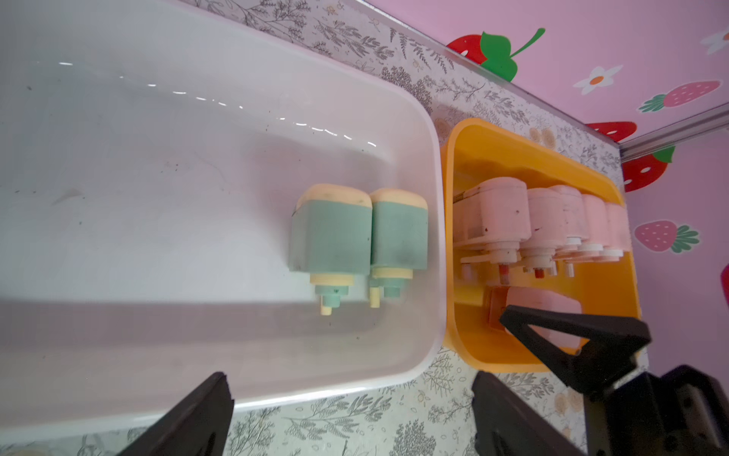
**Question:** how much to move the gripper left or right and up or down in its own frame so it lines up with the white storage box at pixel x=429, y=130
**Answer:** 7.6 centimeters right / 6.1 centimeters up

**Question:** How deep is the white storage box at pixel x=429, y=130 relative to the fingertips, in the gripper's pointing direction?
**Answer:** 21.2 centimeters

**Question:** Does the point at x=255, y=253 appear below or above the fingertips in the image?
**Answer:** above

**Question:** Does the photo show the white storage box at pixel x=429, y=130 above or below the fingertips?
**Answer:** above

